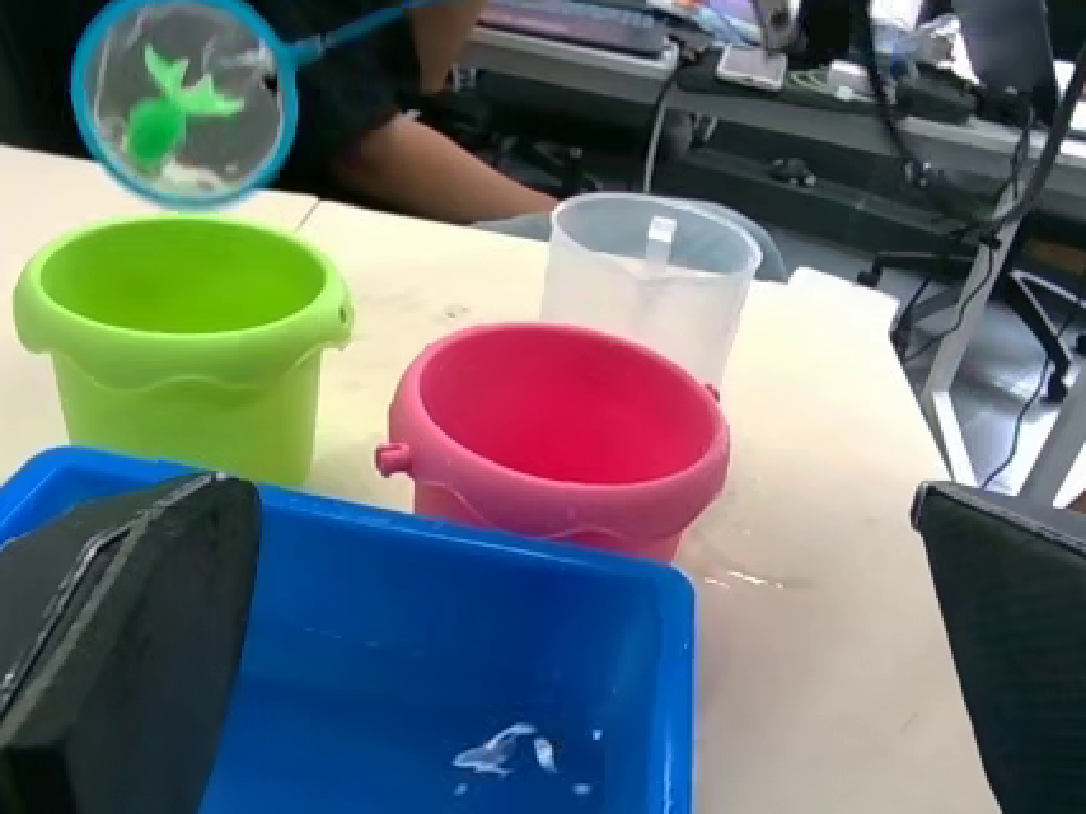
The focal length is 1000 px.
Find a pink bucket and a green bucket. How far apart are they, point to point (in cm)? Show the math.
Pink bucket: pixel (555, 431), depth ≈ 37.7 cm
Green bucket: pixel (120, 301), depth ≈ 37.9 cm
Gap in the image plane ≈ 17.3 cm
Depth gap = 37.9 - 37.7 = 0.2 cm
Total distance = √(gap in the image plane² + depth gap²) = √(17.3² + 0.2²) = 17.3 cm
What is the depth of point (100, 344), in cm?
31.3
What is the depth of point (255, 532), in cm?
9.8
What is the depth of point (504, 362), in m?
0.364
